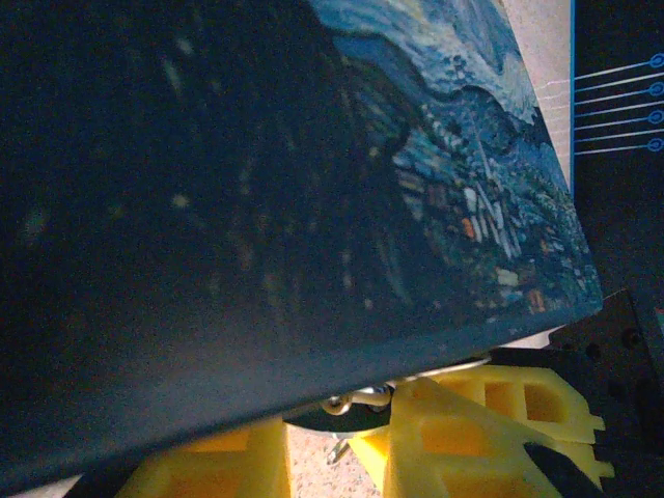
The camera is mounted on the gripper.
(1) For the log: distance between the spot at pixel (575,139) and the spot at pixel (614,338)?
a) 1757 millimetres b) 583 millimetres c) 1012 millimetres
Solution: b
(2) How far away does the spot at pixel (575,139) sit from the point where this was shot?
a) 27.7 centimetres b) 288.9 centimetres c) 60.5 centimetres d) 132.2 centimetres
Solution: c
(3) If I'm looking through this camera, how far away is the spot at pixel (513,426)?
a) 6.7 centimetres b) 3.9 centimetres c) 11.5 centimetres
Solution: a
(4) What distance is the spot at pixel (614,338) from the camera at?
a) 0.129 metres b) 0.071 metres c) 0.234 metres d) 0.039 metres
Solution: a
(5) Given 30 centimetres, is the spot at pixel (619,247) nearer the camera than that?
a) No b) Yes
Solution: a
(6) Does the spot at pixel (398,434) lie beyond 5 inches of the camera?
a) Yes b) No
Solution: b
